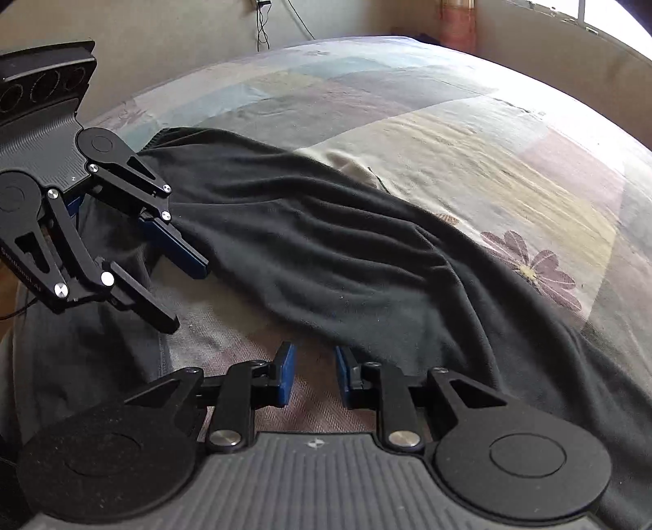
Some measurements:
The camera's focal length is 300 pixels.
Question: Does the point at (x=166, y=97) appear deeper in the image than the point at (x=170, y=157)?
1: Yes 2: No
Answer: 1

Question: Compute the depth of the point at (x=278, y=151) in camera coordinates.
1: 0.54 m 2: 0.32 m
Answer: 2

Question: Where along the depth axis is the point at (x=167, y=506), counting from the camera?
1: 0.01 m 2: 0.06 m 3: 0.02 m 4: 0.03 m
Answer: 4

